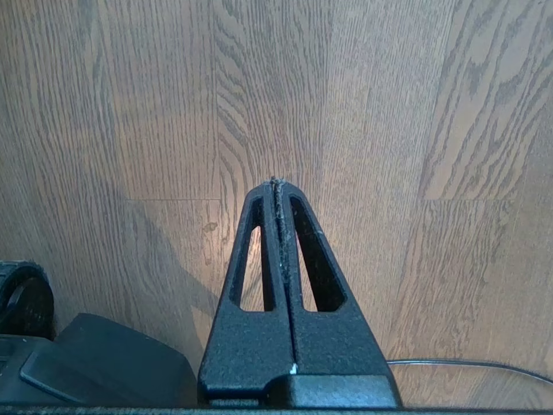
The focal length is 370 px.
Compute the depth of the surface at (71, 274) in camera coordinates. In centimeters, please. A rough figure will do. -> 51cm
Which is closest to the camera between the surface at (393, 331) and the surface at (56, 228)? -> The surface at (56, 228)
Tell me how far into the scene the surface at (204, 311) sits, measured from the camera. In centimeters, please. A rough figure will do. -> 54cm
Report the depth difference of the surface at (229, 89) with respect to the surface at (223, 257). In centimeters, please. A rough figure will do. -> -9cm
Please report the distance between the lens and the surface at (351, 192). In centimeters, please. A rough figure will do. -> 47cm
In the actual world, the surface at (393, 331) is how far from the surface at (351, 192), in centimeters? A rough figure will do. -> 23cm
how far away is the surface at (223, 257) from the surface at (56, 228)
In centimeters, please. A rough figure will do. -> 23cm
